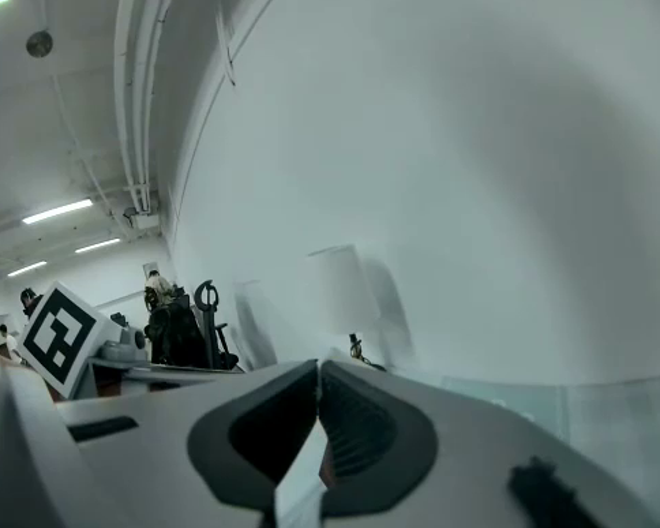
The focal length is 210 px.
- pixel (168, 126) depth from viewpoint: 175.2 cm
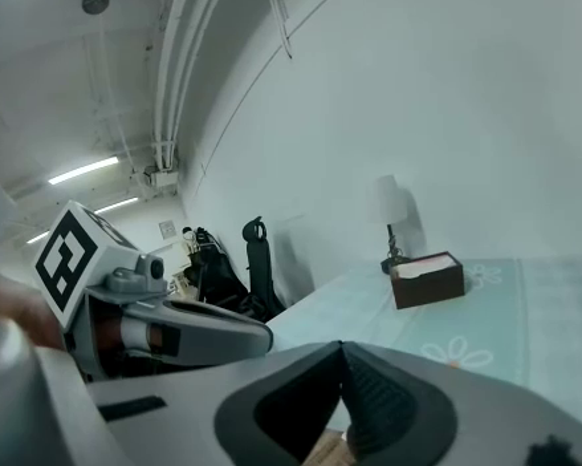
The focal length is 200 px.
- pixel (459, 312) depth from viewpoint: 35.3 cm
